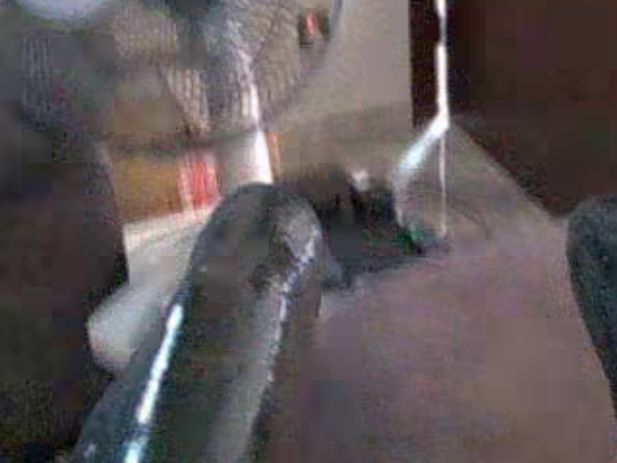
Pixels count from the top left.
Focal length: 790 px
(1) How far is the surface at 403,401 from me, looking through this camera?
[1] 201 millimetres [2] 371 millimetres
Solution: 2
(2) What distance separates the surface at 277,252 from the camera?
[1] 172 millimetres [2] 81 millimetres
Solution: 2
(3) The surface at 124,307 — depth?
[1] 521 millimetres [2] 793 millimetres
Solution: 2
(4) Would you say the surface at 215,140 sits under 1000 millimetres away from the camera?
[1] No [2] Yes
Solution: 2
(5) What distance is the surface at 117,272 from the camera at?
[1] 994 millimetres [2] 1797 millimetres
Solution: 1
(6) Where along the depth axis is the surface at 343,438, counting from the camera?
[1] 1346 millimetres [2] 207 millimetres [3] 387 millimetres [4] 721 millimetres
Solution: 3
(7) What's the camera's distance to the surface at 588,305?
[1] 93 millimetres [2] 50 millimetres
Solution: 1
